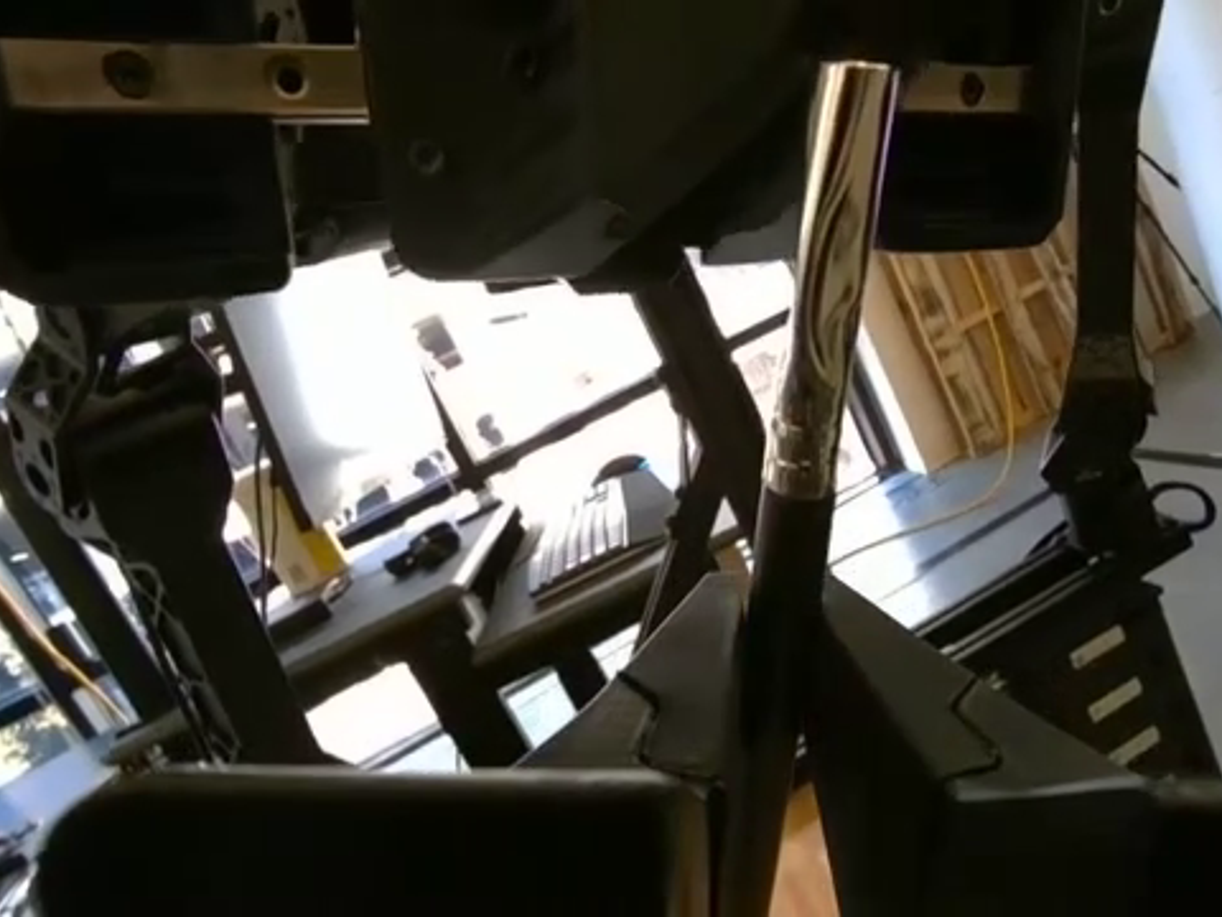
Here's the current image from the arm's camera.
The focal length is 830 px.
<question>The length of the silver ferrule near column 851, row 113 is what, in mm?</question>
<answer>41</answer>
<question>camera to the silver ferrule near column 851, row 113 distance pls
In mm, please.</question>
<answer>74</answer>
